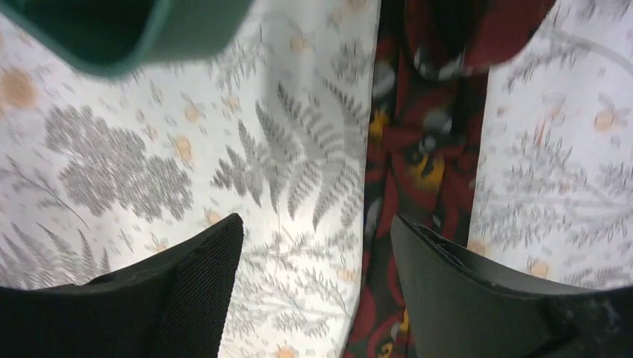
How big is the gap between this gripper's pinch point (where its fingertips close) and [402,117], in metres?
0.079

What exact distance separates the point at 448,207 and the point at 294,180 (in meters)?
0.101

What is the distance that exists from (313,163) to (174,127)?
10.4 centimetres

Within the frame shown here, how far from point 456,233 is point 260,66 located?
0.163 metres

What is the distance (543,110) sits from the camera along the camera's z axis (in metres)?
0.179

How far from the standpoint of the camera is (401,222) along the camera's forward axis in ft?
0.456

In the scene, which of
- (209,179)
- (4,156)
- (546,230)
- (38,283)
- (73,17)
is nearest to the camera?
(73,17)

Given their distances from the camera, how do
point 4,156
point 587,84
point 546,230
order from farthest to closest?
point 4,156 → point 546,230 → point 587,84

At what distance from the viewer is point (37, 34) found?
0.437 feet

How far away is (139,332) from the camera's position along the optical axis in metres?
0.065

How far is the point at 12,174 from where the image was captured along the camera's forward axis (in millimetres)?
273

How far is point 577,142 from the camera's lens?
0.180 m

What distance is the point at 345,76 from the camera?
194 millimetres

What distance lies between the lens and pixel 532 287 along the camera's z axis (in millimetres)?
68

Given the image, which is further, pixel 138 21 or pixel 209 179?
pixel 209 179

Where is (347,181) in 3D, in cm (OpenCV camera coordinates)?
(1.9, -0.1, 21.5)

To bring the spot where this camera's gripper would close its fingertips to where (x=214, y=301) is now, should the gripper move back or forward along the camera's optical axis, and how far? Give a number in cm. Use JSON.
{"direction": "back", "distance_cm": 3.9}

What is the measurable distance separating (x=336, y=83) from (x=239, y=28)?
0.068 m

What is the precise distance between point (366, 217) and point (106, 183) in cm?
20.7

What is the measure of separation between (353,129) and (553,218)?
0.440ft

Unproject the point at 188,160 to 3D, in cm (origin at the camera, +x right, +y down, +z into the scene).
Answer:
(-9.5, -1.6, 23.4)

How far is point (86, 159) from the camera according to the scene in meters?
0.253

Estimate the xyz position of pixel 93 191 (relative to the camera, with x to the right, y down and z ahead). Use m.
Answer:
(-0.185, 0.007, 0.261)

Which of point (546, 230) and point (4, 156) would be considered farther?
point (4, 156)

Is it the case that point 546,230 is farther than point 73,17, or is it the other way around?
point 546,230

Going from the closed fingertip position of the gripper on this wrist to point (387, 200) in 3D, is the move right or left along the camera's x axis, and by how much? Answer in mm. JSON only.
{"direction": "right", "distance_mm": 43}

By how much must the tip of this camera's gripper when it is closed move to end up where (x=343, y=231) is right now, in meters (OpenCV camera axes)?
(0.018, 0.016, 0.078)
